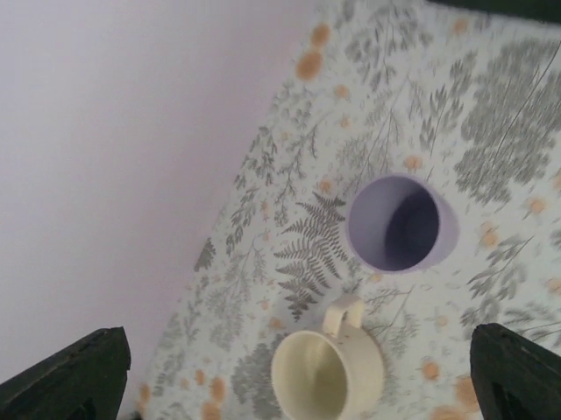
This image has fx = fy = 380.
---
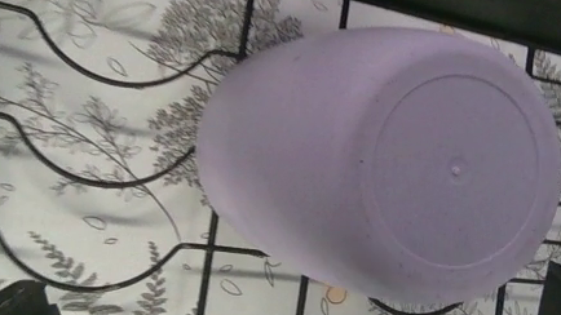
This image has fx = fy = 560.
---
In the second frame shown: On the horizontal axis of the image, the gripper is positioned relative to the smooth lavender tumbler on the left.
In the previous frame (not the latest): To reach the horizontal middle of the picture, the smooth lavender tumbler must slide left.
